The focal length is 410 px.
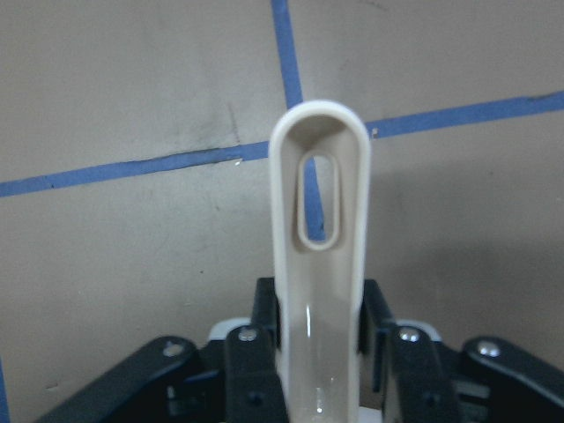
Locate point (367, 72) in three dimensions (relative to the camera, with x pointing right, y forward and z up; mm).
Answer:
(45, 228, 77)

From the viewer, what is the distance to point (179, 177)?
251 millimetres

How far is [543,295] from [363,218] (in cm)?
13.6

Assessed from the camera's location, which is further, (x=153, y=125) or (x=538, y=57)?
(x=153, y=125)

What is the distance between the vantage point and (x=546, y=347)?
0.21 meters

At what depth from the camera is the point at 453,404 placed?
79mm

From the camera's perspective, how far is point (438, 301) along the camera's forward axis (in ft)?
0.73

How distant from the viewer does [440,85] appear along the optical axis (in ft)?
0.72

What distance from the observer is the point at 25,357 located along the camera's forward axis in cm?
27.4

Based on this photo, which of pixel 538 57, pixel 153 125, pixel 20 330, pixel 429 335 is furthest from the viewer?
pixel 20 330

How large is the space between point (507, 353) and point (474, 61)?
0.17m

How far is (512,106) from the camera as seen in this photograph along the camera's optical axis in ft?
0.70

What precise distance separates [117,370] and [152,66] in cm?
20.9

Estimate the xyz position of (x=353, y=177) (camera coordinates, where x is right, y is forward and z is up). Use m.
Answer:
(0.024, 0.144, 0.012)

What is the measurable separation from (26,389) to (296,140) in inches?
10.51

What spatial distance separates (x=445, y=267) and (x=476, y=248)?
0.02m

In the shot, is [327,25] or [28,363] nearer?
[327,25]

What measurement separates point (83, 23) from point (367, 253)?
232mm

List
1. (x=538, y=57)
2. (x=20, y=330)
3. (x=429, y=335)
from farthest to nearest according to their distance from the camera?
(x=20, y=330), (x=538, y=57), (x=429, y=335)

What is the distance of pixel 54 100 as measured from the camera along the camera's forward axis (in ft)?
0.88

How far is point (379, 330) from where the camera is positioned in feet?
0.39

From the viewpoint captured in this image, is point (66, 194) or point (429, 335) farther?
point (66, 194)

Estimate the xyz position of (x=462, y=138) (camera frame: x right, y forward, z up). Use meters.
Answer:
(0.095, 0.219, 0.038)
